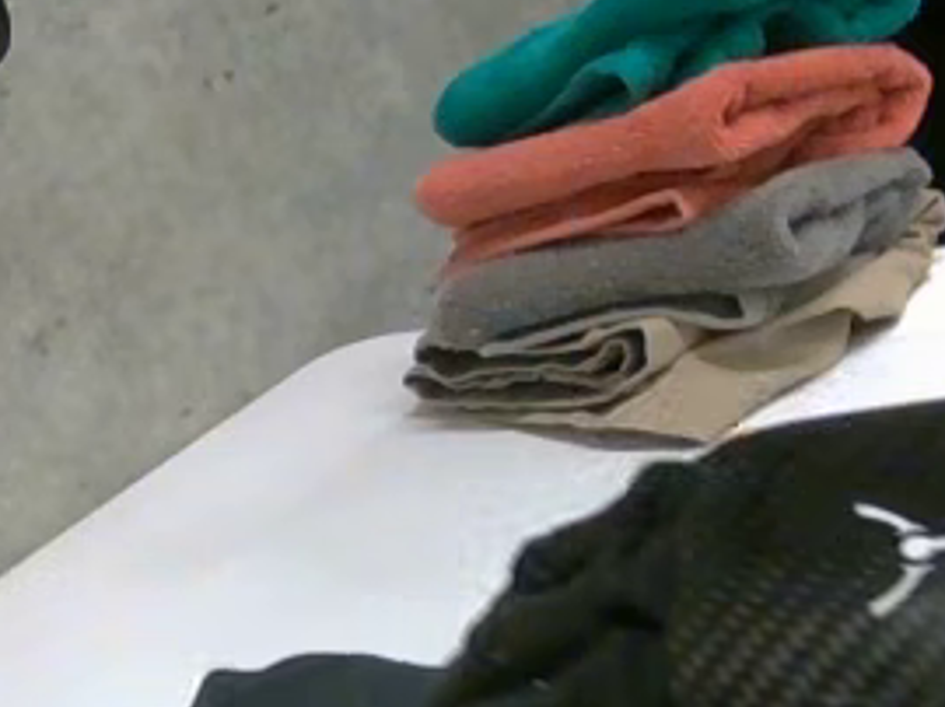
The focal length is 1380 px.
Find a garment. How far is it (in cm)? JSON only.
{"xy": [827, 211], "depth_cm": 60.8}
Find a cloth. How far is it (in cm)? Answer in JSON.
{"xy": [694, 148], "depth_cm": 58.5}
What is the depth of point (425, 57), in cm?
114.5
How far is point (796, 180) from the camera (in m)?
0.59
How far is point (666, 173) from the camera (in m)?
0.61
